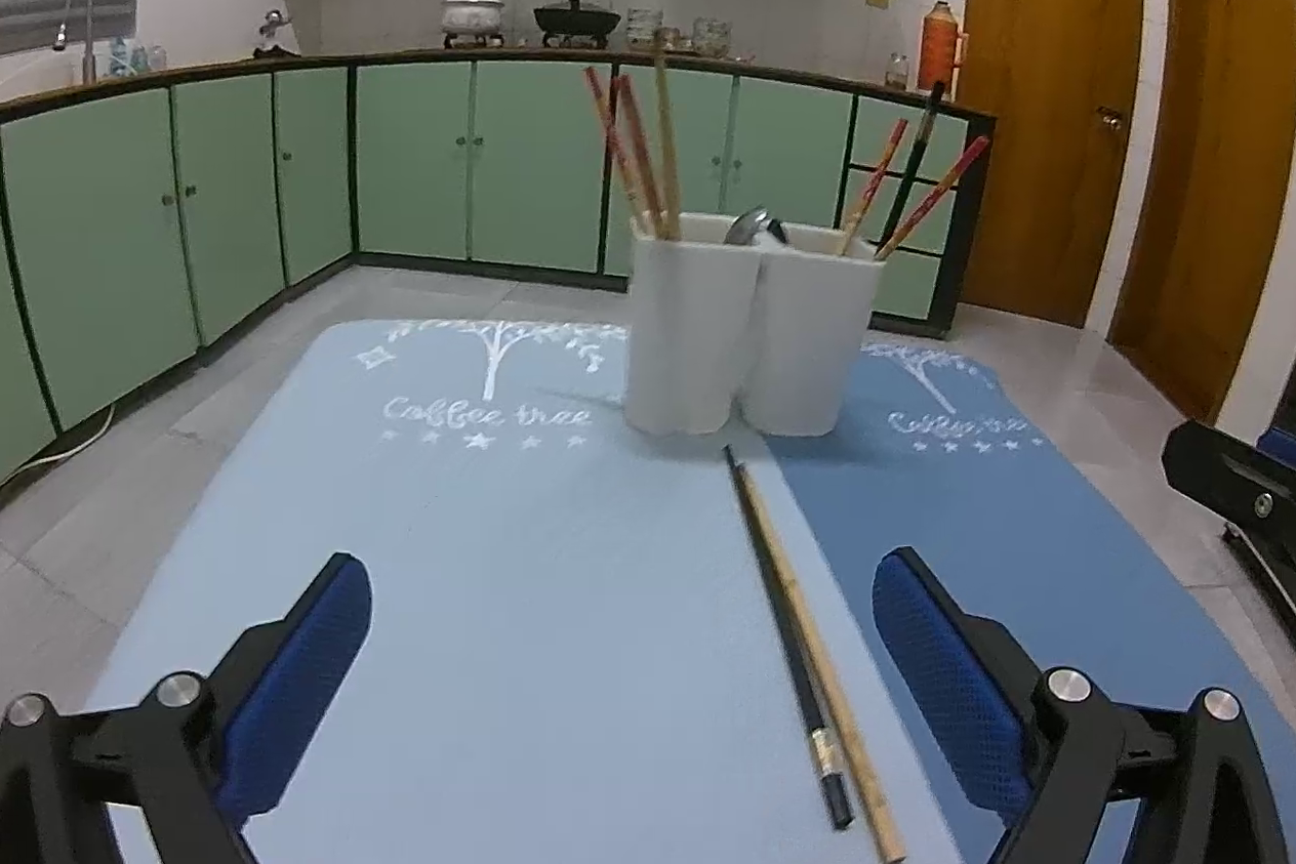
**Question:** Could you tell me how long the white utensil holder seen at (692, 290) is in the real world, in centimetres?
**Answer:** Around 13.9 centimetres, longest side.

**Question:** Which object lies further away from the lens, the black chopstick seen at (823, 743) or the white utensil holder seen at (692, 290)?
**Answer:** The white utensil holder, I'd say.

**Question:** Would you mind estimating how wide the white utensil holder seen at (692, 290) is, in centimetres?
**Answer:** roughly 7.0 centimetres

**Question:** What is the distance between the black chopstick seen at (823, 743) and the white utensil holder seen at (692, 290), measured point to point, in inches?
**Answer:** Just about 9.3 inches.

